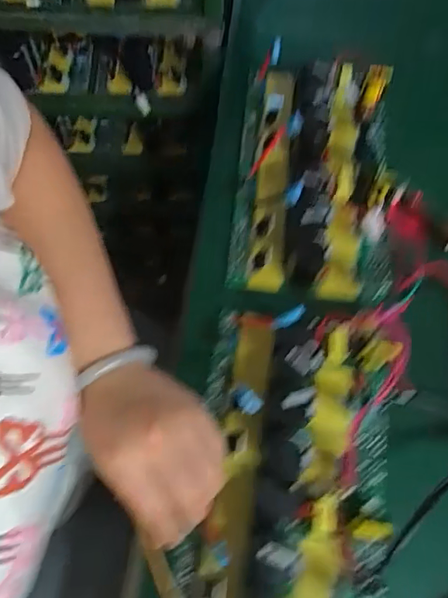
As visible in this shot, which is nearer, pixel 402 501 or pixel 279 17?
pixel 402 501

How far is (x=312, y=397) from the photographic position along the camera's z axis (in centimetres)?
30.5

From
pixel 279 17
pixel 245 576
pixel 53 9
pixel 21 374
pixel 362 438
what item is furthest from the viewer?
pixel 279 17

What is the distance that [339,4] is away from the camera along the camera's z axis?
528 millimetres

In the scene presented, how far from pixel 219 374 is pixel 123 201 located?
1.754 feet

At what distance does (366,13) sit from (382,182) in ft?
0.866

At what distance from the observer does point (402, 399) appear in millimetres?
338

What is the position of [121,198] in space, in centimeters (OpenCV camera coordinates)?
(-18.0, -17.8, 80.4)

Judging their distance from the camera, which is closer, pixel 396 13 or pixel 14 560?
pixel 14 560

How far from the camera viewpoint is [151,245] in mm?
913

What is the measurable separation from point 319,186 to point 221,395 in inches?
7.26

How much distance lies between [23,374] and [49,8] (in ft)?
1.303

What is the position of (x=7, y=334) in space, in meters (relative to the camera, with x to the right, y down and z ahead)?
(-0.114, 0.019, 0.239)

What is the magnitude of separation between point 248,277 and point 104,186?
1.588 feet

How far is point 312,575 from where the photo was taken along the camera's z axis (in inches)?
12.33

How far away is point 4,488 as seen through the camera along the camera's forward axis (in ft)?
0.794

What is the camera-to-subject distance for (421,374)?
1.204ft

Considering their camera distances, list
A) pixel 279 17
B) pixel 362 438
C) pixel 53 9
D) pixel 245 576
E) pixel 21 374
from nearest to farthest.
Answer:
pixel 21 374 → pixel 245 576 → pixel 362 438 → pixel 53 9 → pixel 279 17

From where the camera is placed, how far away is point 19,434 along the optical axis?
0.807 feet

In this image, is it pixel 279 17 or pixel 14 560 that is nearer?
pixel 14 560

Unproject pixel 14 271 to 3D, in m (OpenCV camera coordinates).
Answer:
(-0.120, -0.016, 0.260)

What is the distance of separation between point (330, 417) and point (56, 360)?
20.6 centimetres

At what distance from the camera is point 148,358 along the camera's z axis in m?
0.333
